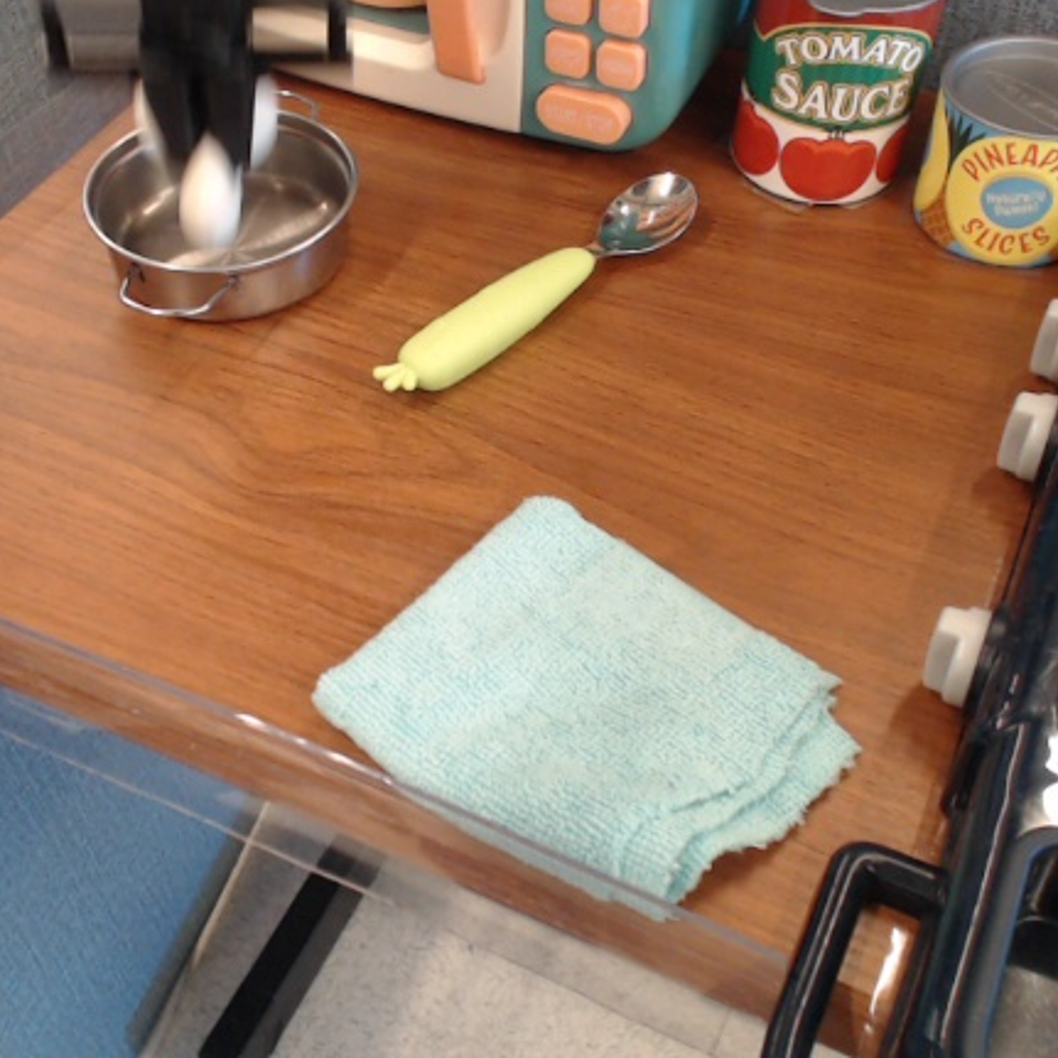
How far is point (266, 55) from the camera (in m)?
0.49
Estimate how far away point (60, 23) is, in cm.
48.1
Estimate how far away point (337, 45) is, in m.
0.49
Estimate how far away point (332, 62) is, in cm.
49.5
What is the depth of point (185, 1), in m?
0.47
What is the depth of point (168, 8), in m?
0.47
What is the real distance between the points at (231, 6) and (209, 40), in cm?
2.1
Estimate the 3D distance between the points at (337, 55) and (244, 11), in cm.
3.6
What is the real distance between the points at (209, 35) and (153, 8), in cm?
2.5
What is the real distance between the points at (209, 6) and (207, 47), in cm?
2.1
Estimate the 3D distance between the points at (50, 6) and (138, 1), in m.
0.03
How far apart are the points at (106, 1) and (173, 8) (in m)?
0.02
